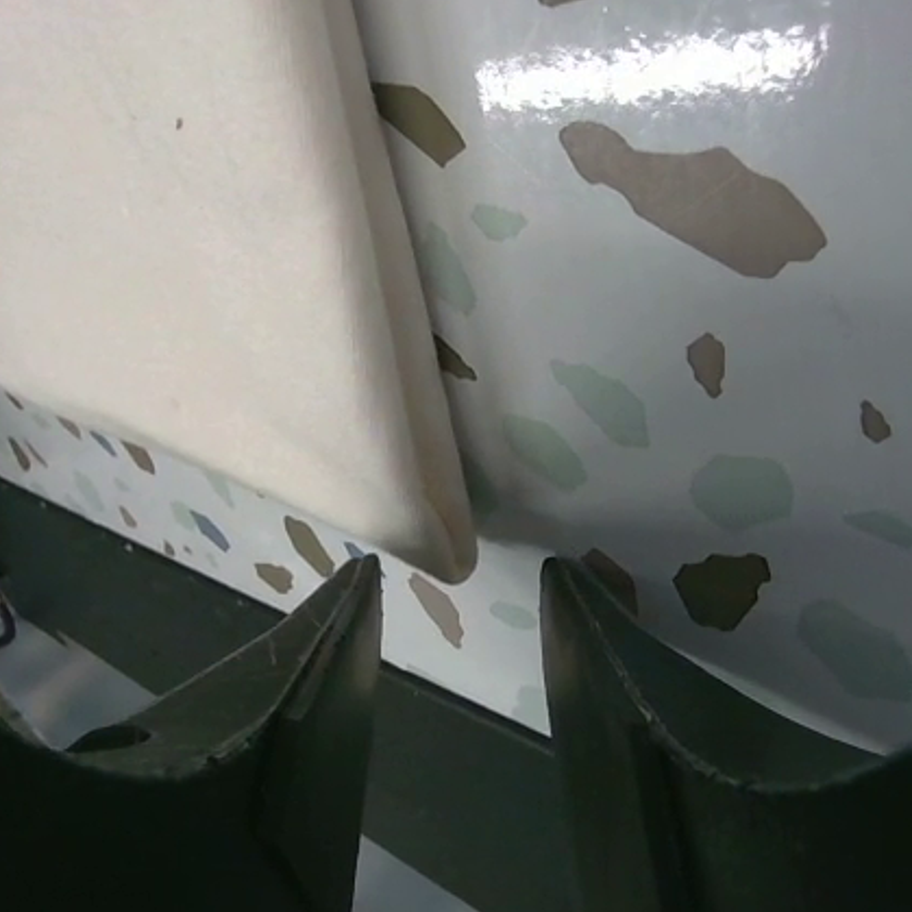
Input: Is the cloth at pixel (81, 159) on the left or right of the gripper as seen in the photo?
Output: Should be left.
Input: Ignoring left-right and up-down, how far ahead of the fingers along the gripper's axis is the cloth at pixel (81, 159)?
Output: 4.8 cm.
